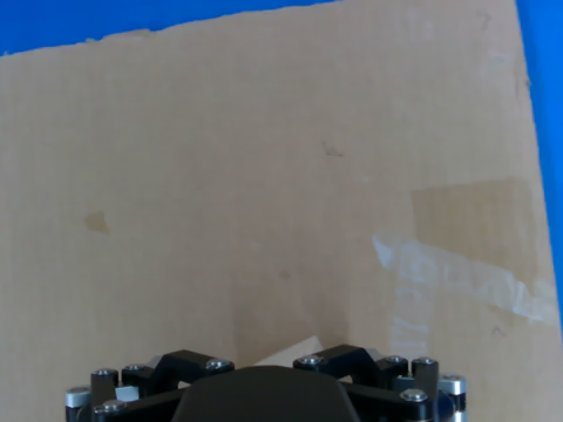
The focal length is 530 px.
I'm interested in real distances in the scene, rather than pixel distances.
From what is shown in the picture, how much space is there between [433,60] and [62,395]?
0.279m

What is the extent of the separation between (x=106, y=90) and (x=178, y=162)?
0.198 ft

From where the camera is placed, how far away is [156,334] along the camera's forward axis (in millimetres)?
293

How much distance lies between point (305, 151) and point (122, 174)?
105mm

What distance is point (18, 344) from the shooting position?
296mm

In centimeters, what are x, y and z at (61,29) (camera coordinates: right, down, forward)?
(-12.9, -10.6, 31.1)

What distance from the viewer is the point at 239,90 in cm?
30.3

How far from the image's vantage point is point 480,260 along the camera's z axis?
0.951ft

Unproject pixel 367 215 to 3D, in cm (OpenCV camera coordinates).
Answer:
(4.8, 0.2, 29.4)

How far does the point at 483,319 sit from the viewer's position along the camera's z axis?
0.287 meters

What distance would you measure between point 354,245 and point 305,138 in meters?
0.066

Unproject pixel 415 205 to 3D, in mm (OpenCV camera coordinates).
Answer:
(74, -3, 293)

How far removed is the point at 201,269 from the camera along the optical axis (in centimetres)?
29.5

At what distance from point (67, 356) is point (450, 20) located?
28.6 cm

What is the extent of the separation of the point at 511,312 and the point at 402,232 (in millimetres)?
71

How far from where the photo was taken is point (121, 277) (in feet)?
0.973

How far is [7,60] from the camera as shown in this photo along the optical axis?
0.310 m

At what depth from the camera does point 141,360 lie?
293 millimetres
